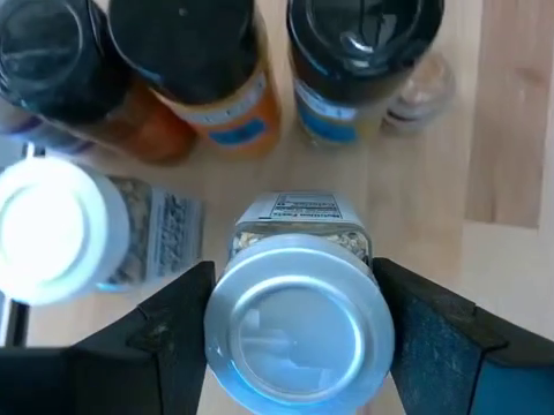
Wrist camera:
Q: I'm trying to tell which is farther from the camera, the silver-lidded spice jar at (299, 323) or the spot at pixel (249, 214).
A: the spot at pixel (249, 214)
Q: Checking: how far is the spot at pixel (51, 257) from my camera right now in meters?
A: 0.106 meters
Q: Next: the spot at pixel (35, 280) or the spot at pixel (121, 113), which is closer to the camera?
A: the spot at pixel (35, 280)
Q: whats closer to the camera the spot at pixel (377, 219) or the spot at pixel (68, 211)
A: the spot at pixel (68, 211)
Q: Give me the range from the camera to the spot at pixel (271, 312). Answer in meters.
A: 0.082 meters
